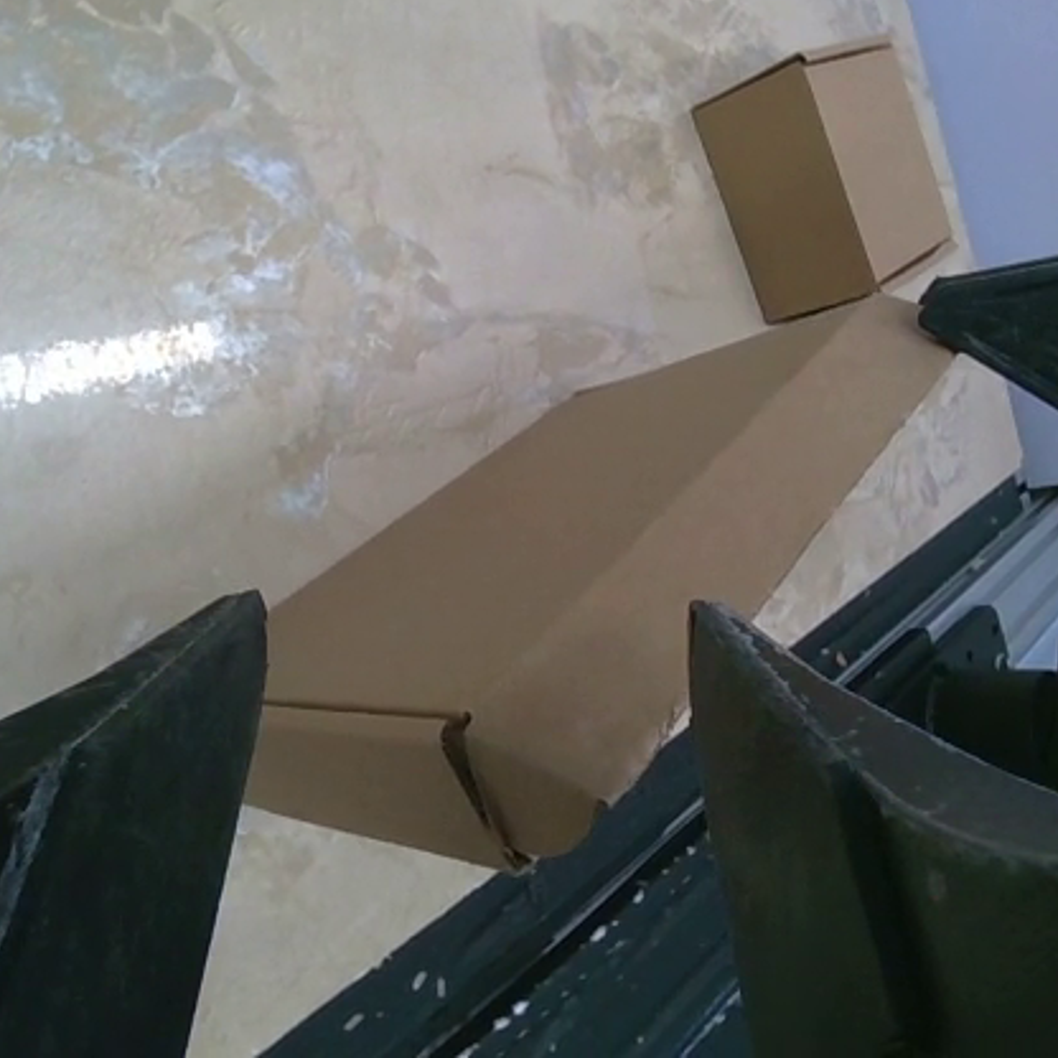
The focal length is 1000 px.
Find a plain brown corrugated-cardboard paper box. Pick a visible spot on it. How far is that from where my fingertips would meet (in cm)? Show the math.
Where the fingertips would meet: pixel (472, 620), depth ≈ 14.8 cm
Plain brown corrugated-cardboard paper box: pixel (479, 675), depth ≈ 18.1 cm
Forward = object depth - fingertip depth = 18.1 - 14.8 = 3.3 cm
Right of the fingertips ≈ -0.1 cm
Down from the fingertips ≈ 1.6 cm
Straight-line distance = √(forward² + right² + down²) = √(3.3² + (-0.1)² + 1.6²) = 3.7 cm
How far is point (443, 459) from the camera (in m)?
0.341
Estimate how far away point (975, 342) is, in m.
0.270
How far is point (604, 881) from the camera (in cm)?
36.5
